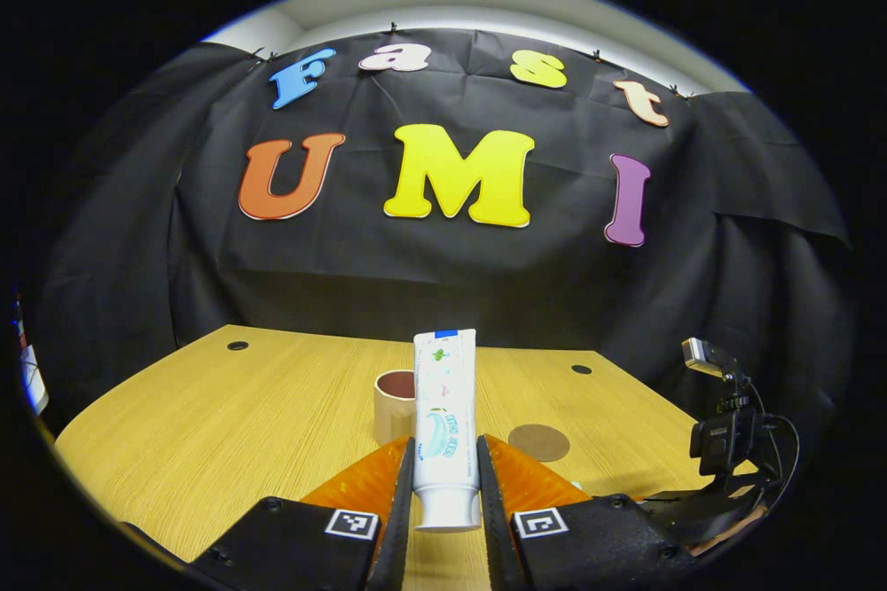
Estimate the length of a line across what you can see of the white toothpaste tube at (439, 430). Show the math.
Actual size: about 3.0 cm
Opposite edges: (415, 431), (476, 429)
Size in the image = sqrt((476 - 415)^2 + (431 - 429)^2) = 61 px
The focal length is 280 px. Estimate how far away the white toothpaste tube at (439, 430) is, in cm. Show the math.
Distance from the camera = focal length * actual size / size in the image = 280 * 3.0 / 61 = 13.8 cm
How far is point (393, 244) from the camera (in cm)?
59.9
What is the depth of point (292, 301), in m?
0.615
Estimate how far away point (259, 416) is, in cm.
31.4
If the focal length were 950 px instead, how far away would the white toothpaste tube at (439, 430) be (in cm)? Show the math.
Distance from the camera = focal length * actual size / size in the image = 950 * 3.0 / 61 = 46.7 cm
